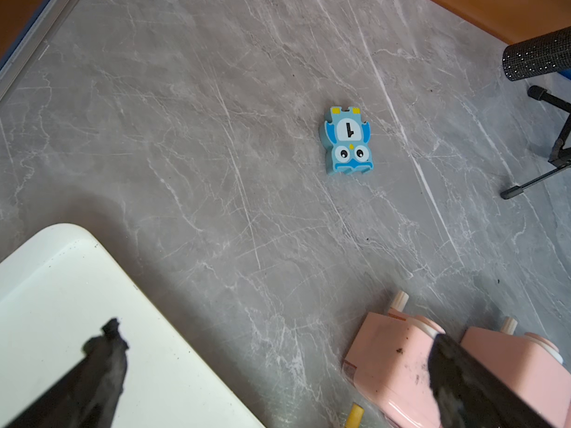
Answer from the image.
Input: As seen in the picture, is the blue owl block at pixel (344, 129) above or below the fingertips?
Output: above
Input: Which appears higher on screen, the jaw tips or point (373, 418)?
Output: the jaw tips
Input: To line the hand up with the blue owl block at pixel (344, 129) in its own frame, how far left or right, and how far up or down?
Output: 6.9 centimeters right, 2.5 centimeters down
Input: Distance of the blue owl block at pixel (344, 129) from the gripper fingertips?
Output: 27.4 centimeters
